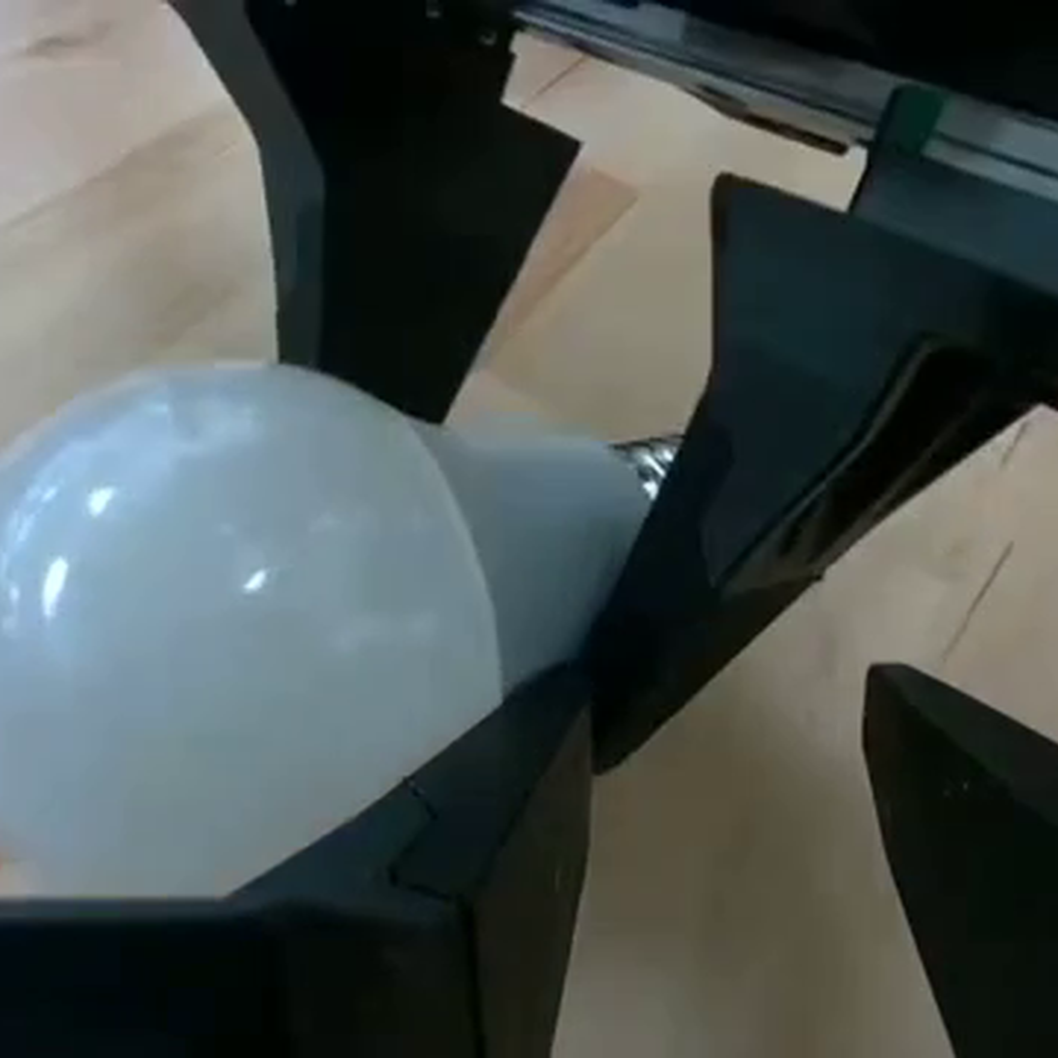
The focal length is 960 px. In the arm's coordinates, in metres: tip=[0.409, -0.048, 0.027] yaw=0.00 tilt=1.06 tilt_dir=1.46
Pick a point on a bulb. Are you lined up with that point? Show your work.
Bulb: at (263, 574)
Where the gripper would land if lowered straight down: (734, 703)
Gap right in the image ≈ -0.049 m
Gap up in the image ≈ -0.003 m
Image right, in the arm's axes = (cos(yaw), sin(yaw)) = (cos(0.00), sin(0.00)) = (1.000, 0.000)
Image up, in the arm's axes = (-sin(yaw), cos(yaw)) = (0.000, 1.000)
Move = gap right * image right + gap up * image up = -0.049 * (1.000, 0.000) + (-0.003) * (0.000, 1.000) = (-0.049, -0.003) m
New position = tip + move = (0.409, -0.048) + (-0.049, -0.003) = (0.360, -0.051) m
Distance to move = sqrt((-0.049)^2 + (-0.003)^2) = 0.049 m
Lined up (within 0.02 m)? 0.049 >= 0.02, so no
